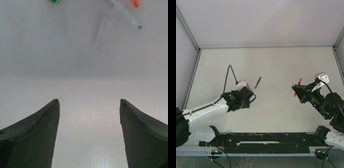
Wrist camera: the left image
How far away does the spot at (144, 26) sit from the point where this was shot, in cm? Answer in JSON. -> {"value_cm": 18.9}
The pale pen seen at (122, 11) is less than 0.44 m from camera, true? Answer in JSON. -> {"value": true}
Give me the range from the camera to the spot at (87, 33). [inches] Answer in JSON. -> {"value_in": 7.8}
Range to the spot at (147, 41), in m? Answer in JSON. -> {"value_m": 0.192}
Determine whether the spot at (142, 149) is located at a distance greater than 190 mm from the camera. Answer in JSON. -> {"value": false}
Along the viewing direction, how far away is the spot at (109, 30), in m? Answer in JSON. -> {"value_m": 0.194}
